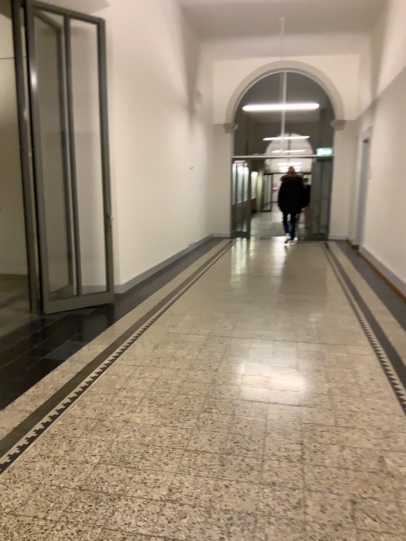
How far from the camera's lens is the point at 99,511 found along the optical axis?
1.90 m

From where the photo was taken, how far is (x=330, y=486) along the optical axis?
2070 millimetres

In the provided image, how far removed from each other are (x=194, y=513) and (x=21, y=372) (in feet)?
6.29

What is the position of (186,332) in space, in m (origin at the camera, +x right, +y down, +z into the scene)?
(-0.15, 0.63, 4.24)

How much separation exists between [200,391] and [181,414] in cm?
33

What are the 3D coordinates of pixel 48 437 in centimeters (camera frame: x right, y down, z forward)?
(-84, 94, 245)

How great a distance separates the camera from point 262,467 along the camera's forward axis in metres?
2.21

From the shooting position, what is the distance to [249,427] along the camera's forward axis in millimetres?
2576

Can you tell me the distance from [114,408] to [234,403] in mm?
753

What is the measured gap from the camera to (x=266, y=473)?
2.16 metres

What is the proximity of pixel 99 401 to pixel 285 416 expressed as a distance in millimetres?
1166

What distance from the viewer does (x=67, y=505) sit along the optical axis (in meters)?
1.94

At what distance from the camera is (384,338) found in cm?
406

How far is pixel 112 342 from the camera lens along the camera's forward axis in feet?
12.9

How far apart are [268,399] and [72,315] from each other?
8.54 feet

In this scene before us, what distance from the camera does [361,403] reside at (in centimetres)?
285

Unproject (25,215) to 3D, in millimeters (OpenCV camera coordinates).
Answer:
(-1813, -503, 4617)

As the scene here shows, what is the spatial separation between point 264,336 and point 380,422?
1590 mm
